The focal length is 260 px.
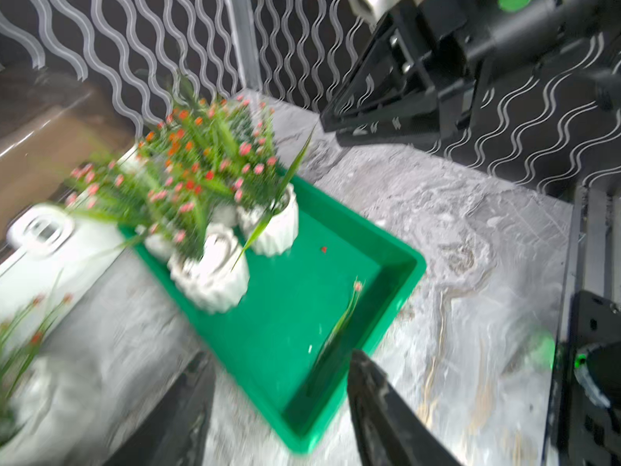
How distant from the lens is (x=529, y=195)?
477mm

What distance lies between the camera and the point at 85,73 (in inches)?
15.51

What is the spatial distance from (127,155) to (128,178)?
0.06 metres

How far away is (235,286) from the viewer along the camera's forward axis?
1.088 ft

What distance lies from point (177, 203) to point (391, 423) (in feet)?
0.88

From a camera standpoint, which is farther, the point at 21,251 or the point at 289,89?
the point at 289,89

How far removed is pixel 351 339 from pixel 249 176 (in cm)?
22.8

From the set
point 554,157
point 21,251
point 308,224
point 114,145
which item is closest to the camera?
point 21,251

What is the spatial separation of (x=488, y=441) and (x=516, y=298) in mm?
171

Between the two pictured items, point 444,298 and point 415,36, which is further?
point 444,298

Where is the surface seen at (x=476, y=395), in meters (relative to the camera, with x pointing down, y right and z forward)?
(0.168, 0.182, 0.320)

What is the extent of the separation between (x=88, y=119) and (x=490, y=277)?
554 mm

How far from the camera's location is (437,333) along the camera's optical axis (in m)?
0.35

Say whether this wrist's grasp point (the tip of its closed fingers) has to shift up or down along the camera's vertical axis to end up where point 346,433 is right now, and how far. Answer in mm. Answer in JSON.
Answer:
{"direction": "down", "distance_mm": 155}

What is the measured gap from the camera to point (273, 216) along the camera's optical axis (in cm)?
34.0

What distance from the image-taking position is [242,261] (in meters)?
0.33

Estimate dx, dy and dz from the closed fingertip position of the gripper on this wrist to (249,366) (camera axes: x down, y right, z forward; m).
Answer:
(0.107, -0.066, 0.225)

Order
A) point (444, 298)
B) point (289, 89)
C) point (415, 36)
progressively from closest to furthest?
point (415, 36)
point (444, 298)
point (289, 89)

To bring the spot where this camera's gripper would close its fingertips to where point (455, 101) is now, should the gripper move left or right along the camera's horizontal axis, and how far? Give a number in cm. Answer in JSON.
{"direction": "right", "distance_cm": 10.0}

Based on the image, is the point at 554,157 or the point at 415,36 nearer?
the point at 415,36

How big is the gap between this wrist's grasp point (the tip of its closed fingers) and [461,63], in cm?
18.2

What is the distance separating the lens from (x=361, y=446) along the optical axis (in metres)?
0.09

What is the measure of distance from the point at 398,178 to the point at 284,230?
0.819 ft

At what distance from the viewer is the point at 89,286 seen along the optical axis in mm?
363

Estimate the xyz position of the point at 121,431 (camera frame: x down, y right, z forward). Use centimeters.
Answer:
(21.2, -21.6, 28.4)

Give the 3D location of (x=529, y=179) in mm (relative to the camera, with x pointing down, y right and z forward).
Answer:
(-94, 400, 526)

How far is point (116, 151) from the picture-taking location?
0.31 metres
